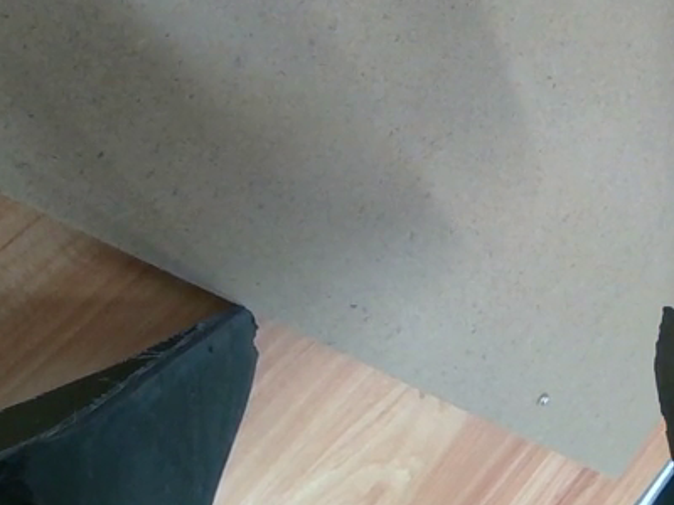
Operator: camera distance: point <494, 475> less than point <9, 435>?
Robot: nope
Operator: What's the depth of point <329, 431> in this frame? Tell me briefly.
Robot: Maybe 7.3 in.
Operator: Point <56, 305> is less than 8 in from camera, true?
Robot: yep
Operator: Looking at this photo, what's the depth of point <329, 192>? Tell me briefly.
Robot: It's 6.0 in away.
Operator: How far away does point <619, 206> sit from the point where this was shot? Tell me briefly.
Robot: It's about 8.4 in away.
